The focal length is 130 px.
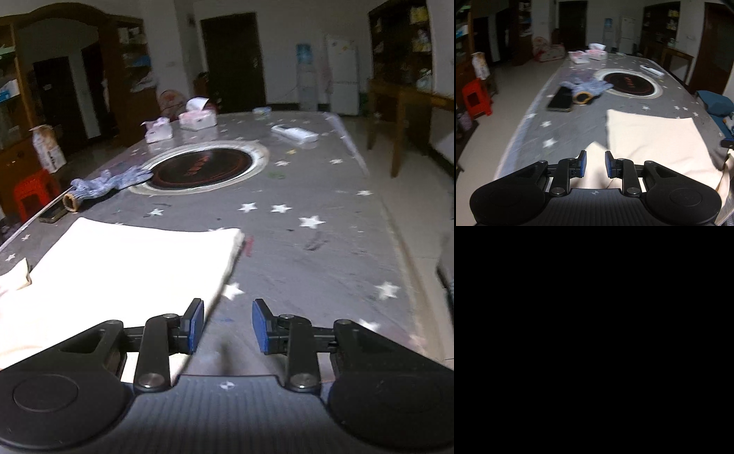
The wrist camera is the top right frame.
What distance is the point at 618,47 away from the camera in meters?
3.987

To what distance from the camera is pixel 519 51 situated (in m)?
2.734

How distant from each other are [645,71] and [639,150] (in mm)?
599

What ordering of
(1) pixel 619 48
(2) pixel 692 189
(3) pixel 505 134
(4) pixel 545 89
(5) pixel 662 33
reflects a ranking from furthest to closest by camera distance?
(1) pixel 619 48, (5) pixel 662 33, (3) pixel 505 134, (4) pixel 545 89, (2) pixel 692 189

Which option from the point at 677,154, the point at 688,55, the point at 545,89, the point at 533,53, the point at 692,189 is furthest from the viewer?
the point at 533,53

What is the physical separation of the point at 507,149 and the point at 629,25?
15.700 feet

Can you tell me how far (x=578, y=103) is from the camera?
37.8 cm

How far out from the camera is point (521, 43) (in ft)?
8.799

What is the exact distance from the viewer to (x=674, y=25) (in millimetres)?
2063

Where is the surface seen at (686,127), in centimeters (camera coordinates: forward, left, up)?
(31.8, -27.1, -1.6)

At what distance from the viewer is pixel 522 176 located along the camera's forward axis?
70 millimetres

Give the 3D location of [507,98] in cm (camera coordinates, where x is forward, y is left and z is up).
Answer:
(164.5, 138.4, 37.7)

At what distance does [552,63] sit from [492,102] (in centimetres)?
184.9

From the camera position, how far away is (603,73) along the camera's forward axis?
0.608 metres

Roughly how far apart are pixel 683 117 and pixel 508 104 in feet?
6.304

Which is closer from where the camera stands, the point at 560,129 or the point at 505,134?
the point at 560,129

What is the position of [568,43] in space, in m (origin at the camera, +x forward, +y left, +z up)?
(4.057, 0.999, 2.872)

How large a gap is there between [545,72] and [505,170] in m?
2.579

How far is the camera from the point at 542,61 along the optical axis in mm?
2937

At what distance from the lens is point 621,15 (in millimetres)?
3355

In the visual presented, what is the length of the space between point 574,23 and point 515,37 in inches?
87.24

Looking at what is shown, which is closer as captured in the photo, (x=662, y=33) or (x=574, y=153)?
(x=574, y=153)
